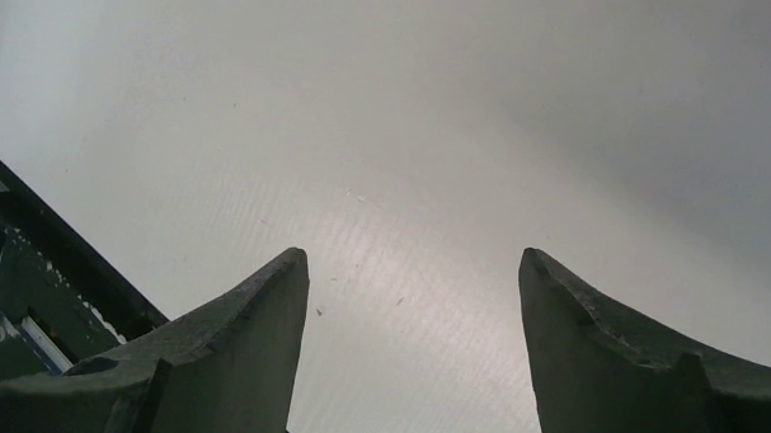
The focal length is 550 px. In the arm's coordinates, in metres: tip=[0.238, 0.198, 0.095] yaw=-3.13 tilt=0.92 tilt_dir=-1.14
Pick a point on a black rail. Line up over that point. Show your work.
Black rail: at (65, 234)
Going straight down, the gripper lands at: (512, 221)
Offset right in the picture ≈ -0.311 m
Offset up in the picture ≈ -0.028 m
Picture right, in the arm's axes = (cos(yaw), sin(yaw)) = (cos(-3.13), sin(-3.13)) = (-1.000, -0.012)
Picture up, in the arm's axes = (-sin(yaw), cos(yaw)) = (0.012, -1.000)
Move = offset right * picture right + offset up * picture up = -0.311 * (-1.000, -0.012) + (-0.028) * (0.012, -1.000) = (0.311, 0.032) m
Goal = tip + move = (0.238, 0.198) + (0.311, 0.032) = (0.549, 0.230) m
Distance to move = sqrt(0.311^2 + 0.032^2) = 0.313 m
Lined up already (within 0.02 m)? 0.313 >= 0.02, so no
